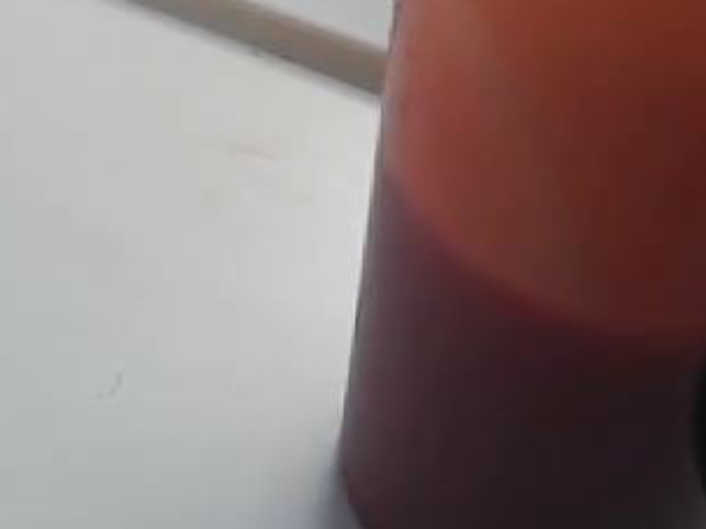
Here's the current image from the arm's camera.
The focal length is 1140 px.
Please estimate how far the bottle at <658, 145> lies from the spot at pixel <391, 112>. ~4.2 centimeters
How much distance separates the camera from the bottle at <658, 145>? ~13.5 centimeters
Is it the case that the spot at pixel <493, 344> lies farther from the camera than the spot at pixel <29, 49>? no
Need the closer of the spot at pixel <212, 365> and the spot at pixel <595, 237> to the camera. the spot at pixel <595, 237>
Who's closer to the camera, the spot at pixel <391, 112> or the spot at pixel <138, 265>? the spot at pixel <391, 112>
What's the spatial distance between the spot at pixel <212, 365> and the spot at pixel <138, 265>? ~3.4 centimeters
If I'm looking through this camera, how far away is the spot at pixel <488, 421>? ~17.7 centimeters
